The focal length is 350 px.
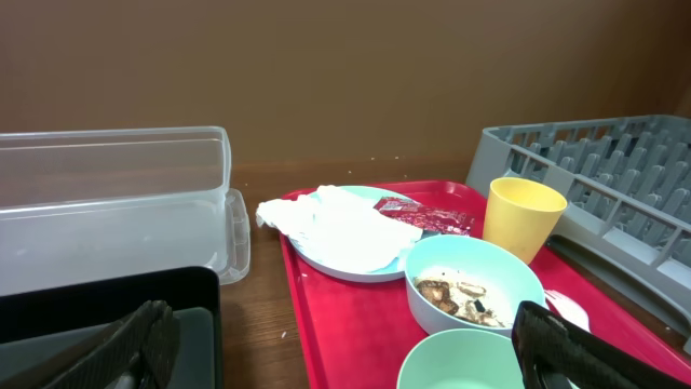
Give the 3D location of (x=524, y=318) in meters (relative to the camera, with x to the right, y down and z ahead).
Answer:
(0.046, 0.031, 0.090)

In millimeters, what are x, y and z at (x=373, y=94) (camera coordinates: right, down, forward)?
(46, -180, 621)

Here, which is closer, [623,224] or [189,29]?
[623,224]

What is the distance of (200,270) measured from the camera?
302 mm

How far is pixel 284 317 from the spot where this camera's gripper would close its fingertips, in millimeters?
243

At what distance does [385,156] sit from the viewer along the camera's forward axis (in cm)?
67.5

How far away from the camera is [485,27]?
2.031 feet

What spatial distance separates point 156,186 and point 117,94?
0.166 metres

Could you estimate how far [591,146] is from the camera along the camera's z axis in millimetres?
619

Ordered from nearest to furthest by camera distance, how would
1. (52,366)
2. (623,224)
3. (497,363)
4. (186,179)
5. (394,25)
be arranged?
(52,366) < (497,363) < (623,224) < (186,179) < (394,25)

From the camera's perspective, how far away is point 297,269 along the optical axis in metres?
0.368

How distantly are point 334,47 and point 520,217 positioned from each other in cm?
39.0

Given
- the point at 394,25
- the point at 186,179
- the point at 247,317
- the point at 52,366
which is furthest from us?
the point at 394,25

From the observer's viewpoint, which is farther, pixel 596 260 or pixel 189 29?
pixel 189 29

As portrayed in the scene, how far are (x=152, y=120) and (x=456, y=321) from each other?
518 millimetres

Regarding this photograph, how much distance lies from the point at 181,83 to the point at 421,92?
1.330 feet

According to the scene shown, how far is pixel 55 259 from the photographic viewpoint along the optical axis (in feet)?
1.163

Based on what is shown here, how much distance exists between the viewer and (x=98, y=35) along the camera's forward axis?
1.540 ft

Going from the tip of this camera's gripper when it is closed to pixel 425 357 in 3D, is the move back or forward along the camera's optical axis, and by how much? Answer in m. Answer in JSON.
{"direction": "forward", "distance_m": 0.154}

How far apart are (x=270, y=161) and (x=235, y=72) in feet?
0.512

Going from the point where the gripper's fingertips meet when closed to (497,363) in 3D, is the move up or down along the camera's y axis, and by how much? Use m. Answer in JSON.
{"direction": "down", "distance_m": 0.086}

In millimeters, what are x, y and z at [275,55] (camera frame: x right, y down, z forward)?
(-112, -220, 547)

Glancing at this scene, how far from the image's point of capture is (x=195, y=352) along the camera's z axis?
279mm

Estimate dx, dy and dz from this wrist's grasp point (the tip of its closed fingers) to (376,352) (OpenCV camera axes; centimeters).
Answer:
(2.5, 9.6, 19.3)

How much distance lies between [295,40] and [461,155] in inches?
15.20

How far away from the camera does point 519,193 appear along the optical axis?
405mm
